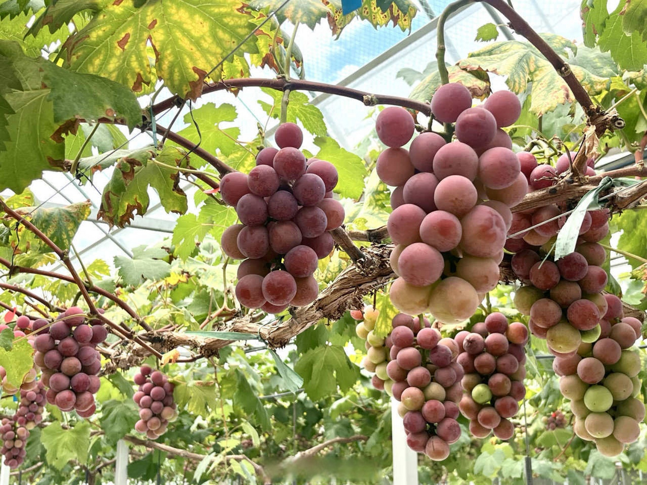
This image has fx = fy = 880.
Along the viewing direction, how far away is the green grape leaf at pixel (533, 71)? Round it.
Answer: It's about 102 centimetres away.
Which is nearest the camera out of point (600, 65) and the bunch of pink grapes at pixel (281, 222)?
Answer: That would be the bunch of pink grapes at pixel (281, 222).
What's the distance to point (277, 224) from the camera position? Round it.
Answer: Maybe 78 centimetres.
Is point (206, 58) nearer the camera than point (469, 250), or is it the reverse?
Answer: Point (469, 250) is nearer the lens.
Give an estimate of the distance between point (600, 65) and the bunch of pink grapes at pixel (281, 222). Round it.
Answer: I'd say 57 centimetres.
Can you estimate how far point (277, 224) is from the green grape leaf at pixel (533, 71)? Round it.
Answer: Just about 41 centimetres.
